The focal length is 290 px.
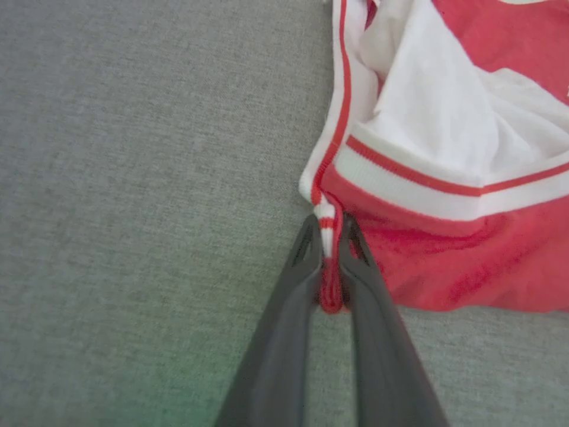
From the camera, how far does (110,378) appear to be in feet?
0.321

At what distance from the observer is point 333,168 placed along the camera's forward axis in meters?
0.101

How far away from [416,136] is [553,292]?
89mm

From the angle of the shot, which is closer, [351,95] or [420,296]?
[420,296]

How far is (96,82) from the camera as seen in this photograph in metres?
0.131

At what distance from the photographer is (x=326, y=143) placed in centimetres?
11.8

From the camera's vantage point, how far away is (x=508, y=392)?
9.8 centimetres

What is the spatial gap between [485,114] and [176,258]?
129 mm

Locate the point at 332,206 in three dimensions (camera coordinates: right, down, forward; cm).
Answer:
(1.7, -0.3, 10.1)

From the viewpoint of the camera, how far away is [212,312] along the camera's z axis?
0.105 meters

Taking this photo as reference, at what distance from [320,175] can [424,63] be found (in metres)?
0.059

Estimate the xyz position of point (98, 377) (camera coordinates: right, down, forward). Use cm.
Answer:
(-5.9, 5.2, 9.8)

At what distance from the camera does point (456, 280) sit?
10.5 centimetres

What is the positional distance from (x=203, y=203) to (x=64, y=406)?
7.7cm

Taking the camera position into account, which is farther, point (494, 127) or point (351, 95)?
point (351, 95)

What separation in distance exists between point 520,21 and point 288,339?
25.7 cm

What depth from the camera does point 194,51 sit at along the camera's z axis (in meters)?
0.140

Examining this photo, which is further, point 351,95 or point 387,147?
point 351,95

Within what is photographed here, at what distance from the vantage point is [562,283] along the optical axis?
0.105m

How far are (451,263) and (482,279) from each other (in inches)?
0.60

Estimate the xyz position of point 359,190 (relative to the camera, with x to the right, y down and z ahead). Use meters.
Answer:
(0.026, -0.008, 0.098)
